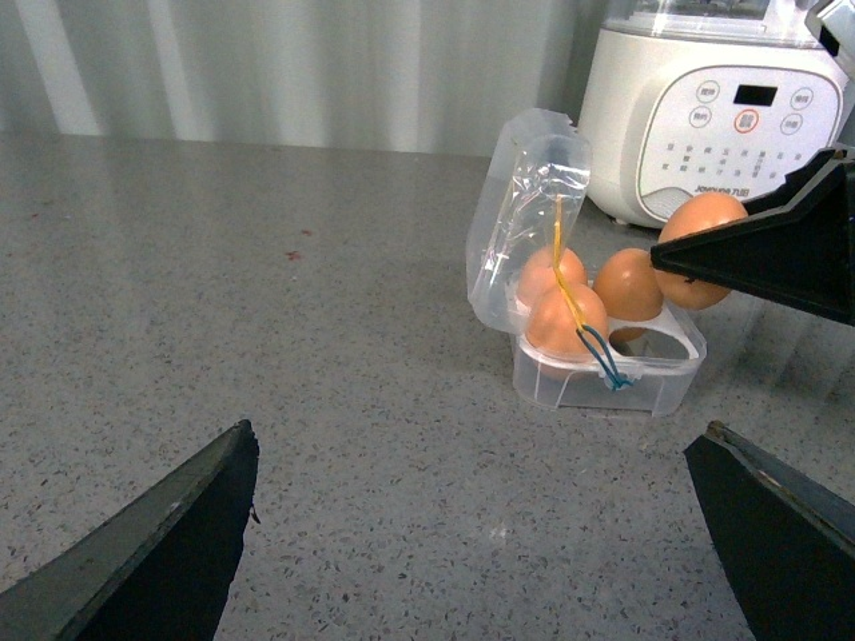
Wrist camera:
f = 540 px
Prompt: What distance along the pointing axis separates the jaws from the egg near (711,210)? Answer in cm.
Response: 15.5 centimetres

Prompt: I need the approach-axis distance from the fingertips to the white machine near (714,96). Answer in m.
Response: 0.374 metres

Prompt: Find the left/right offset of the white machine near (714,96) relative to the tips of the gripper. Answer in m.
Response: right: 0.218 metres

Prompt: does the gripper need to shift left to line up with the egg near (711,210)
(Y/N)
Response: N

